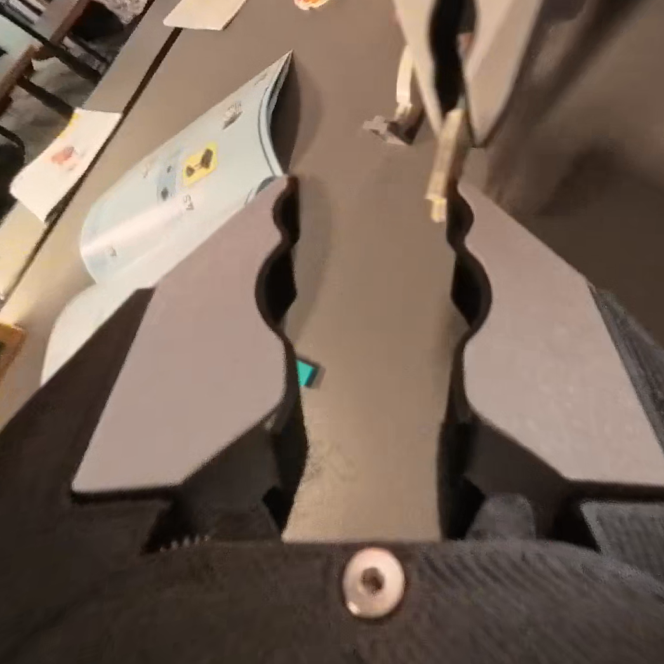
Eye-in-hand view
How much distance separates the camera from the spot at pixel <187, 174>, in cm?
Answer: 30.4
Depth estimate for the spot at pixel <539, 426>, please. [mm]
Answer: 71
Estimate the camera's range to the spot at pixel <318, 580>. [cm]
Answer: 5.6
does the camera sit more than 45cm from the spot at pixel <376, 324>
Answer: no
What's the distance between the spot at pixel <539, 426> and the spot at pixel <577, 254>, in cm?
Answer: 9.8
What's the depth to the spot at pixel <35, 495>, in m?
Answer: 0.070
